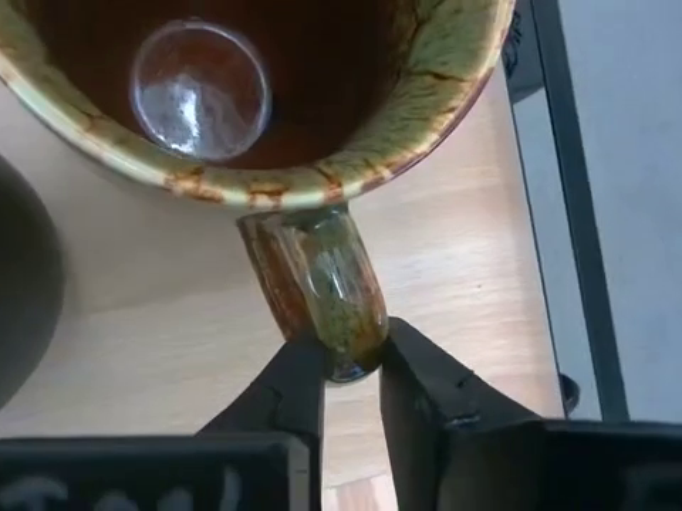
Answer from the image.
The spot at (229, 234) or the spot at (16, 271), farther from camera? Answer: I'd go with the spot at (229, 234).
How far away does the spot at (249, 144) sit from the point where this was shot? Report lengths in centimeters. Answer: It's roughly 16.0 cm from the lens.
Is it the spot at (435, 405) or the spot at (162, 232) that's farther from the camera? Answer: My answer is the spot at (162, 232).
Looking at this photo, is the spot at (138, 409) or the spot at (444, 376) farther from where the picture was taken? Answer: That would be the spot at (138, 409).
